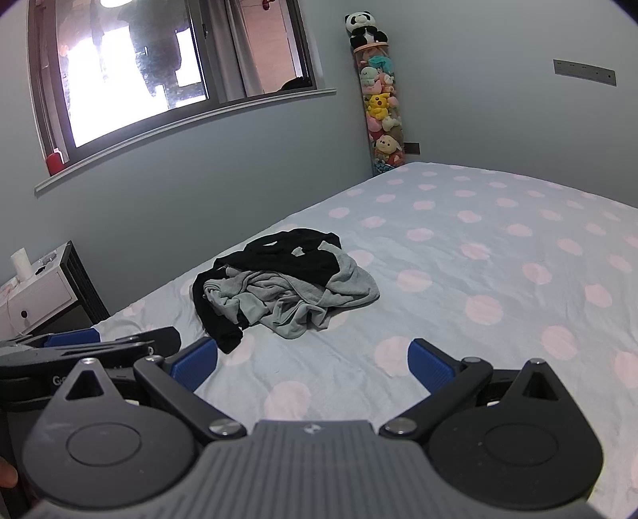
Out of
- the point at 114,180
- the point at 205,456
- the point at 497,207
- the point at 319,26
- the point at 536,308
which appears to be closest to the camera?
the point at 205,456

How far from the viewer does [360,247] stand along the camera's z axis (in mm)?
658

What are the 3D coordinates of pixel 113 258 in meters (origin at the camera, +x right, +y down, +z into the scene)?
(-0.966, -0.038, 1.191)

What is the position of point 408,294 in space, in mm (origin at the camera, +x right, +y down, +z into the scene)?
(169, 49, 485)

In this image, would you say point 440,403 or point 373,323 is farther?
point 373,323

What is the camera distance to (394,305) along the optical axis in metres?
0.468

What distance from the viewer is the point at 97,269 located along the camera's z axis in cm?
115.2

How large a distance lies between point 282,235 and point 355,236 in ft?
0.583

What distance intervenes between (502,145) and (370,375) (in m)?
1.701

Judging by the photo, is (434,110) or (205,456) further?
(434,110)

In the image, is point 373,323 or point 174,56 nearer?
point 373,323

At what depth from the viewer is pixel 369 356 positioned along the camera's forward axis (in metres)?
0.395

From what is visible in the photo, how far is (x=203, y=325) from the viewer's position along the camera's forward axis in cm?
53.3

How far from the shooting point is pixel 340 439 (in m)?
0.052

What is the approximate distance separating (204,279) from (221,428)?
0.586m

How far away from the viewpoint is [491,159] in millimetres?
1472

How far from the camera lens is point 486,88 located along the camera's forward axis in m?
1.271

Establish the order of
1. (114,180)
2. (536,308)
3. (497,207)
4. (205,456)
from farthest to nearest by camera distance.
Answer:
(114,180) → (497,207) → (536,308) → (205,456)

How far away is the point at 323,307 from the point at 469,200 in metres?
0.579

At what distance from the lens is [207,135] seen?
4.293 feet

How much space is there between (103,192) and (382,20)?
2.089 metres

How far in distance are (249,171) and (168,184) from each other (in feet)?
1.467

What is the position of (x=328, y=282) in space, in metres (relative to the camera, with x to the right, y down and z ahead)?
(0.031, 0.029, 0.518)
